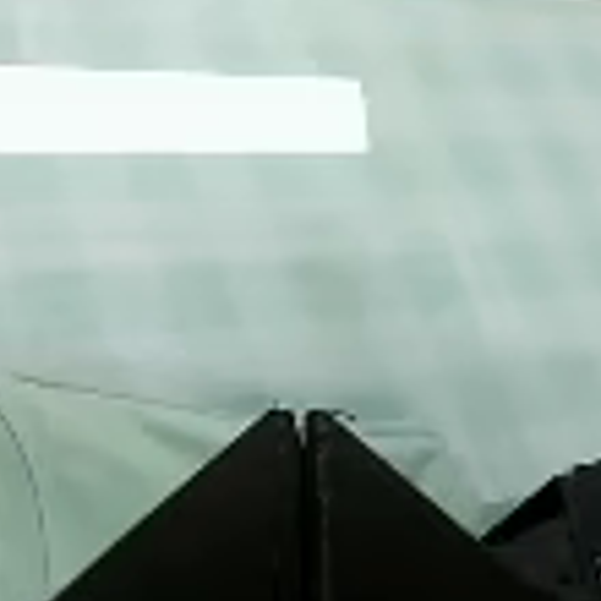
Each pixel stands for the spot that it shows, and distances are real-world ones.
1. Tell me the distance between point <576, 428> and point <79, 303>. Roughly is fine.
About 12 in
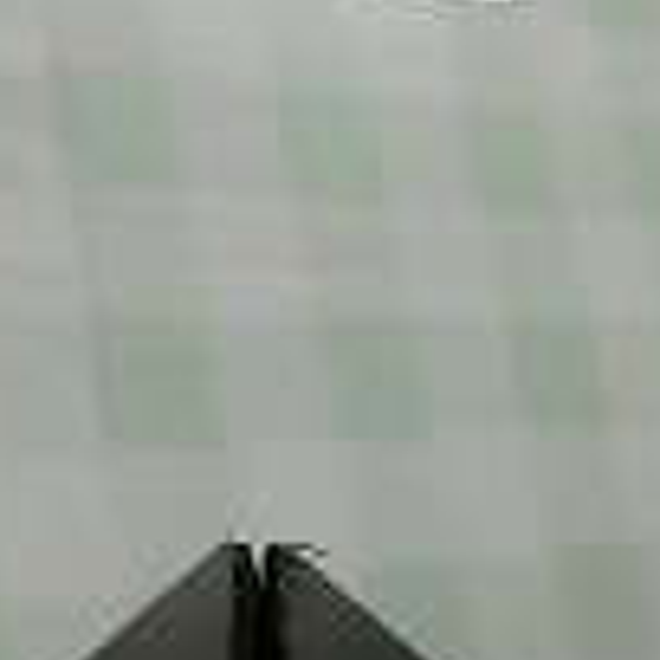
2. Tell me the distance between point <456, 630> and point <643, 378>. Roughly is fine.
About 5 in
